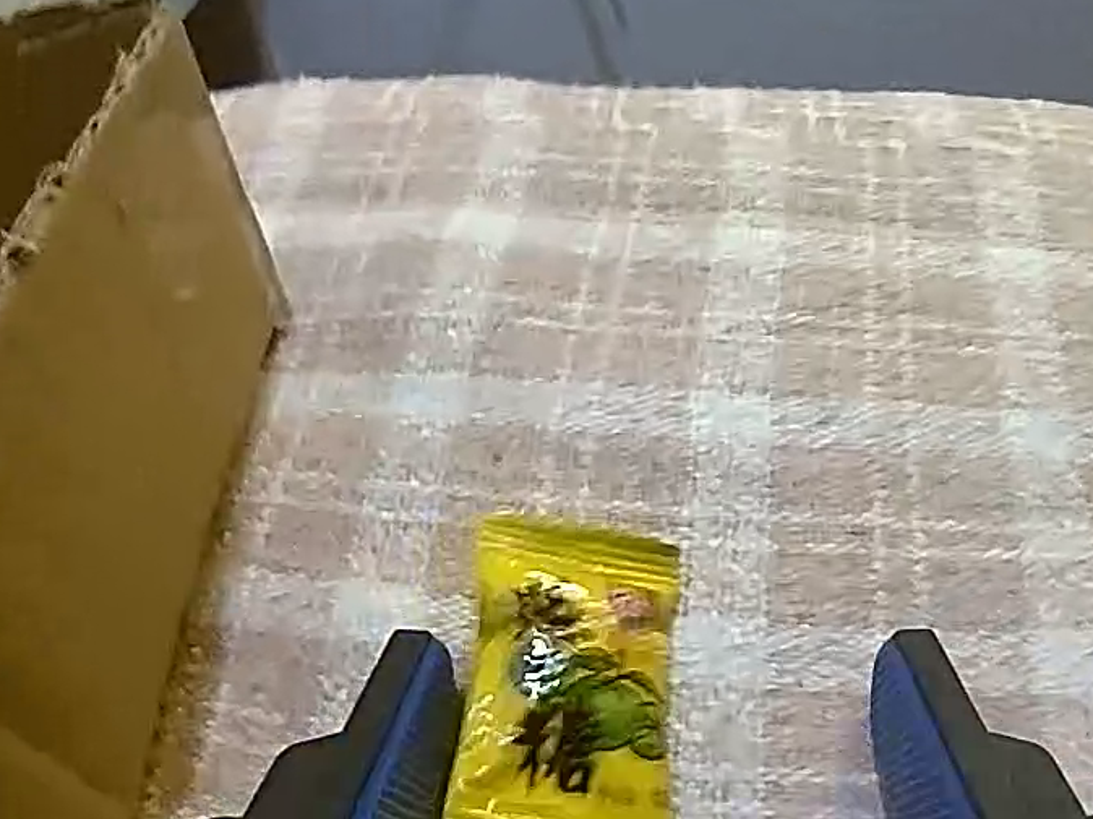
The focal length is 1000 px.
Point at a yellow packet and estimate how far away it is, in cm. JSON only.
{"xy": [558, 793], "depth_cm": 10.9}
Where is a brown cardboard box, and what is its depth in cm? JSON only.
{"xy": [62, 589], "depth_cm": 9.3}
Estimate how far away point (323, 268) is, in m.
0.18
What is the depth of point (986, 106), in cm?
20.6
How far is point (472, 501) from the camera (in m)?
0.14
